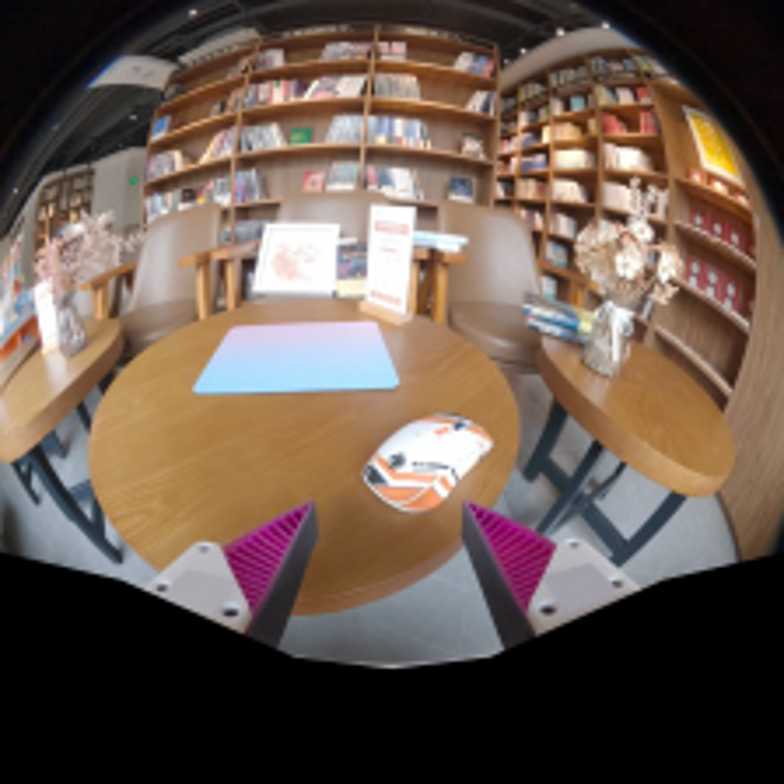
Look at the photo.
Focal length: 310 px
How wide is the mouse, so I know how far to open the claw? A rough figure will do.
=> Approximately 6cm.
